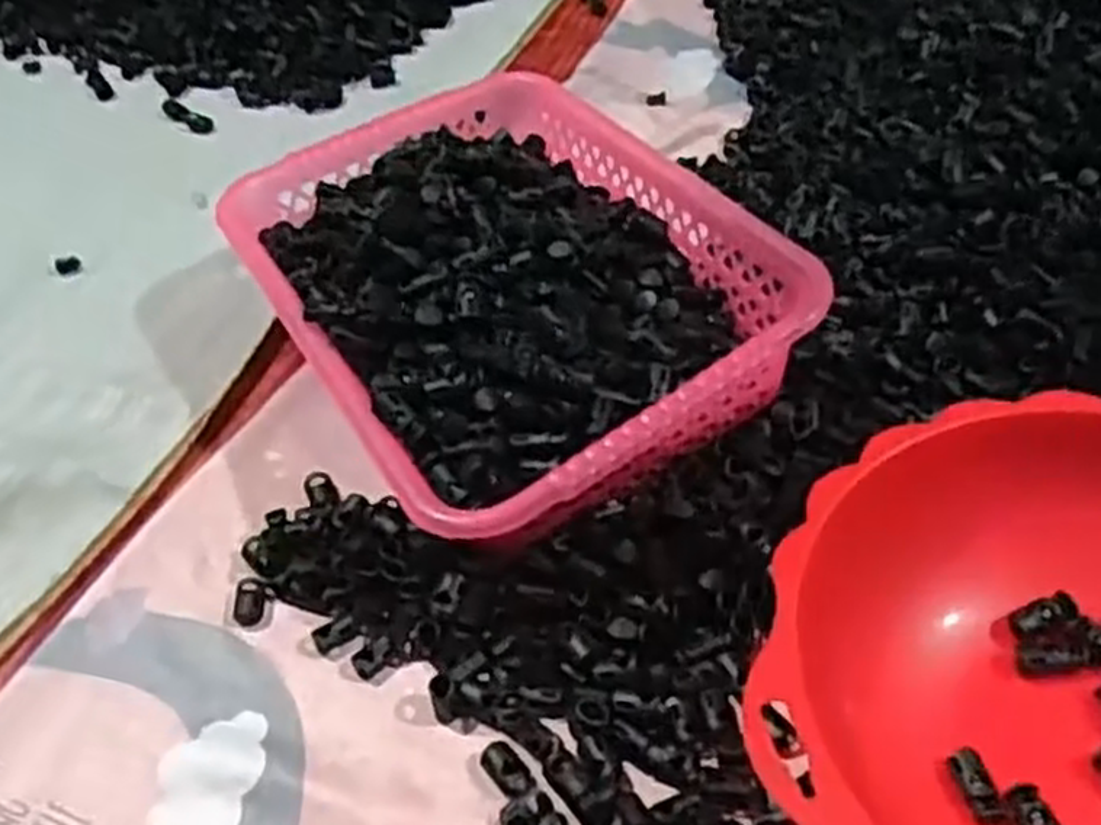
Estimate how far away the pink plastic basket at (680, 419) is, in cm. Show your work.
Edges: (410, 520), (816, 257)
Physical span ~ 25.3 cm
Span in the image = sqrt((816 - 410)**2 + (520 - 257)**2) = 484 px
Focal length ~ 1100 px
Distance from the camera = focal length * physical span / span in the image = 1100 * 25.3 / 484 = 57.5 cm
